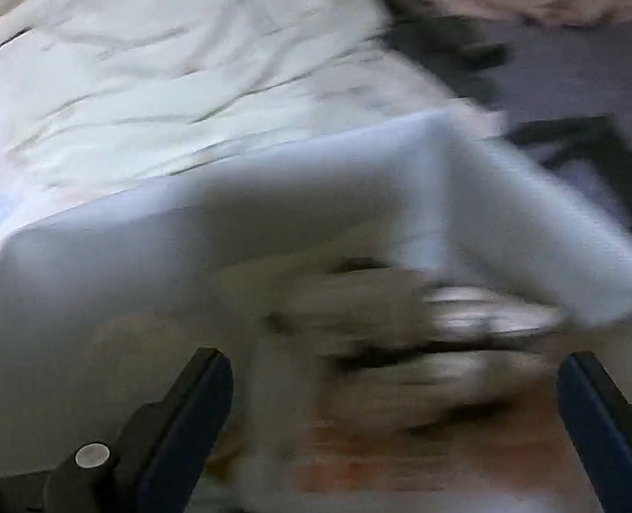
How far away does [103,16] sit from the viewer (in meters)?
0.298

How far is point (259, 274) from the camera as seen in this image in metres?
0.214

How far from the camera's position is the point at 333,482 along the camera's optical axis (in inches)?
6.48

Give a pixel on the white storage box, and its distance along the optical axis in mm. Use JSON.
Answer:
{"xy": [322, 189], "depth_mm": 177}

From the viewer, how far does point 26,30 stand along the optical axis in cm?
31.1

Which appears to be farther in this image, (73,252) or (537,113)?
(537,113)

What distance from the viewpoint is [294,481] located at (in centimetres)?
17.3

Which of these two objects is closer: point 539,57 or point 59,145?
point 59,145

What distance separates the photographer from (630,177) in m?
0.306

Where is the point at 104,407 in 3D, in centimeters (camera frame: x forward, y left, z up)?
(20.6, 9.9, -6.9)

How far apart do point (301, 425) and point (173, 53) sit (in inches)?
9.66

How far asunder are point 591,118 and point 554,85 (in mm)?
116

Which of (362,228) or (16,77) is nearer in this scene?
(362,228)

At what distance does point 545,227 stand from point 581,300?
1.28 inches

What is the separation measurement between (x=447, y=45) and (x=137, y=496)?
0.434 meters

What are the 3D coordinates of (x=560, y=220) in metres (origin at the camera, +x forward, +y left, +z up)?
(0.141, -0.076, 0.011)

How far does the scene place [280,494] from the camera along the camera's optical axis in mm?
174

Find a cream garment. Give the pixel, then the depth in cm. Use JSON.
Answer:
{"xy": [194, 61], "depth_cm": 30.1}

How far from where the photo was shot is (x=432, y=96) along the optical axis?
340 mm
